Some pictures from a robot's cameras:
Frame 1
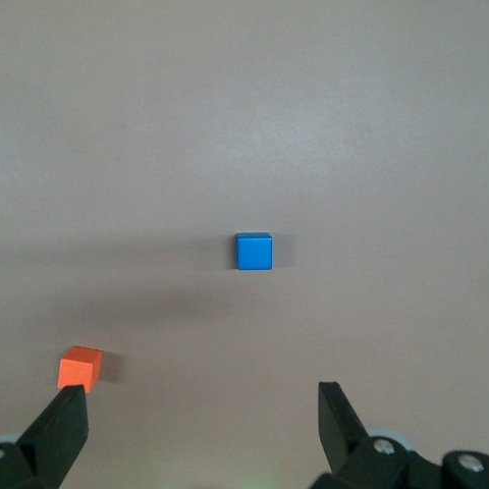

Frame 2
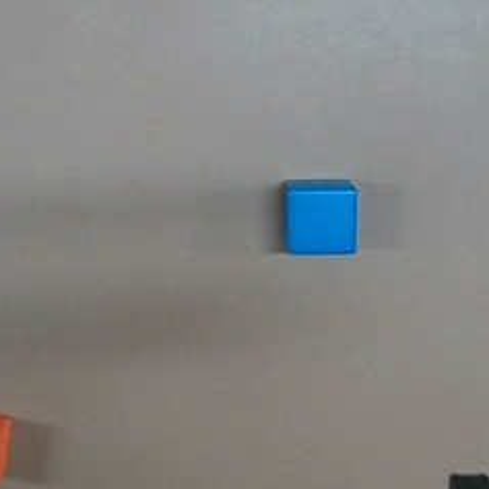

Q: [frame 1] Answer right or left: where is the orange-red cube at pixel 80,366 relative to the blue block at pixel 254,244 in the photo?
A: Left
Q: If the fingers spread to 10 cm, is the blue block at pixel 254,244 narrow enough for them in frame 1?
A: Yes
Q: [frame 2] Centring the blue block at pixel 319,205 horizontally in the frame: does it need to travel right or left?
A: Left
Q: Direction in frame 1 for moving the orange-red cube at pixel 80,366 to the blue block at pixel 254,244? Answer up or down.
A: Up
